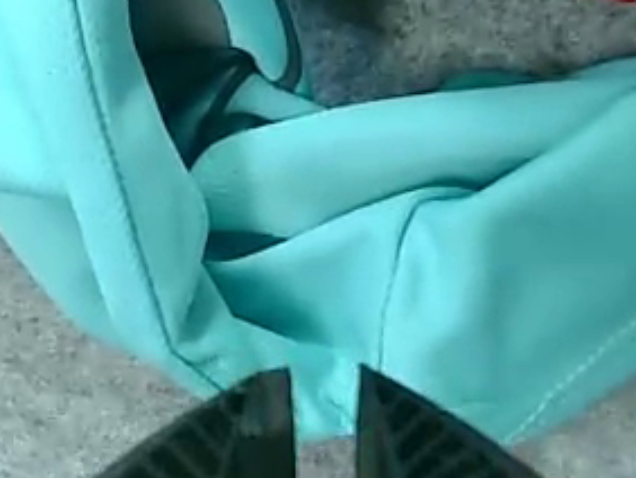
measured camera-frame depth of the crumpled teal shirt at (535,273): 18.4 cm
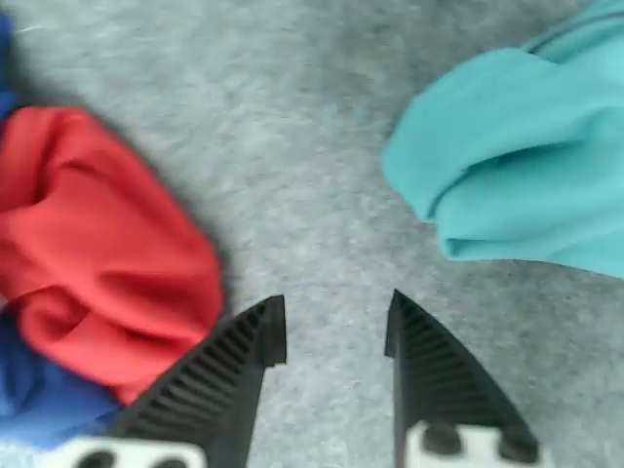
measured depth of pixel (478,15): 18.9 cm
